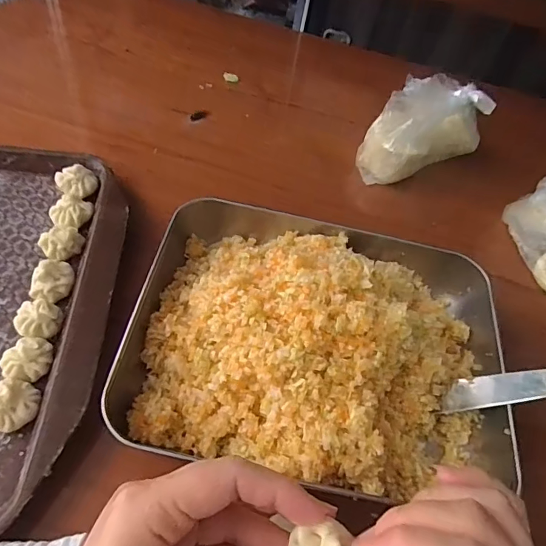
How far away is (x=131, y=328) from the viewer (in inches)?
11.07

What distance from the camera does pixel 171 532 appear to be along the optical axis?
0.18m

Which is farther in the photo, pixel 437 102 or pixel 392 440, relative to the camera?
pixel 437 102

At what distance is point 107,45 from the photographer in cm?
52.4

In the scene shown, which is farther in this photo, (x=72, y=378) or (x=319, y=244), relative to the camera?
(x=319, y=244)

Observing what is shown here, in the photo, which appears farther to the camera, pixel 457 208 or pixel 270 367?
pixel 457 208

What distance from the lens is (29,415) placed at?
27.2 cm

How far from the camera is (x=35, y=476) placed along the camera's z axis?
24.5cm

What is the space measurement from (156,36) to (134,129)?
0.19 meters

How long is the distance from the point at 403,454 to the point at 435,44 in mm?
659

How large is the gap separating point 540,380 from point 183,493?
236mm

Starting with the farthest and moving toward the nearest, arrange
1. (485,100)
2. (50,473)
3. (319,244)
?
(485,100) > (319,244) > (50,473)

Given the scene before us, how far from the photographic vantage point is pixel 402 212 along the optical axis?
1.539 feet

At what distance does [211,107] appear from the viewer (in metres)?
0.50

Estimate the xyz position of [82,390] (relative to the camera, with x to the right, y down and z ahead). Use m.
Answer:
(-0.117, 0.072, 0.270)

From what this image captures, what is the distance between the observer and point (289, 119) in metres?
0.52

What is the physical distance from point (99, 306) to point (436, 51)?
668 millimetres

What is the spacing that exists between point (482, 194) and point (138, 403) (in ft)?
1.31

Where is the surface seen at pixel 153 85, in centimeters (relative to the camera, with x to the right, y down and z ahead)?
(-13.5, -21.1, 49.6)

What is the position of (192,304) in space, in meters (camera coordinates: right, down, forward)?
(-0.056, 0.022, 0.303)

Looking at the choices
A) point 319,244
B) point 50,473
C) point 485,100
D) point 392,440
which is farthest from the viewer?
point 485,100

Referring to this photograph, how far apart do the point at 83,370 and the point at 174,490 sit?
0.407 ft

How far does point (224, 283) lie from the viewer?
0.30 metres
